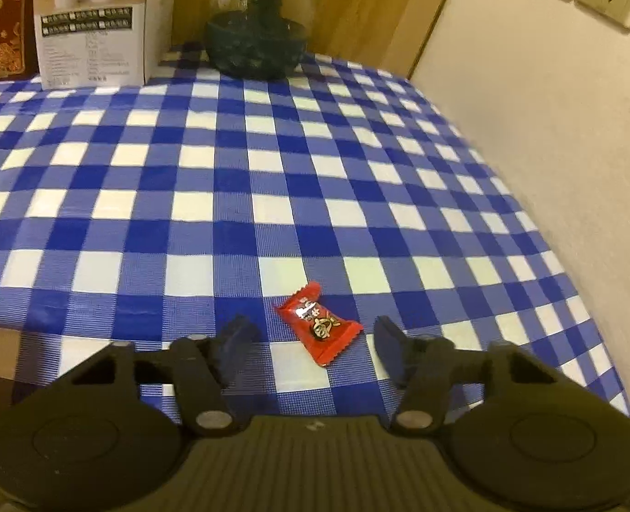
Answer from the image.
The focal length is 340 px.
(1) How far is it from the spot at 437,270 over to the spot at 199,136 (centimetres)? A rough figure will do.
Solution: 22 centimetres
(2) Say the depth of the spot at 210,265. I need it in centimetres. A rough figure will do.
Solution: 19 centimetres
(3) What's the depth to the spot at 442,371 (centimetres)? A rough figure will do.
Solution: 8 centimetres
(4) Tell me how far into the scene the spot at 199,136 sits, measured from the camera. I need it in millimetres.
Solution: 262 millimetres
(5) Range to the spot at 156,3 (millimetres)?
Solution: 253 millimetres
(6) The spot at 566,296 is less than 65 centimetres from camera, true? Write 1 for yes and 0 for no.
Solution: 1
